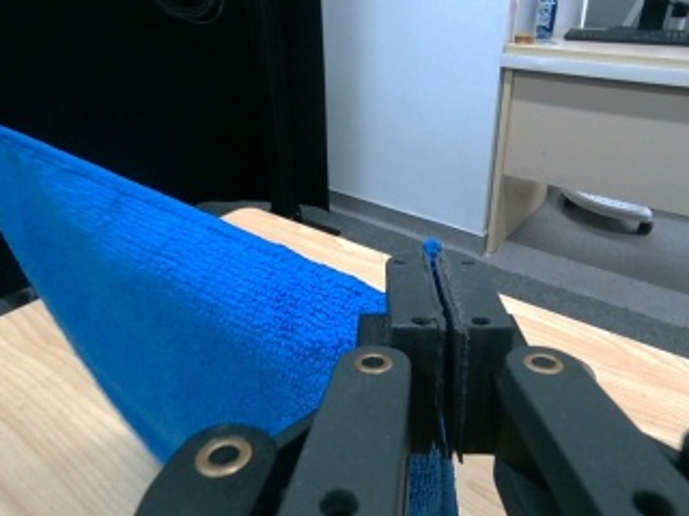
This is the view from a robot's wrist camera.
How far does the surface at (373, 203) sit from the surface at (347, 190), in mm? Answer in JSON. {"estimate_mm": 149}
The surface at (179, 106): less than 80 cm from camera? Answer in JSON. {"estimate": false}
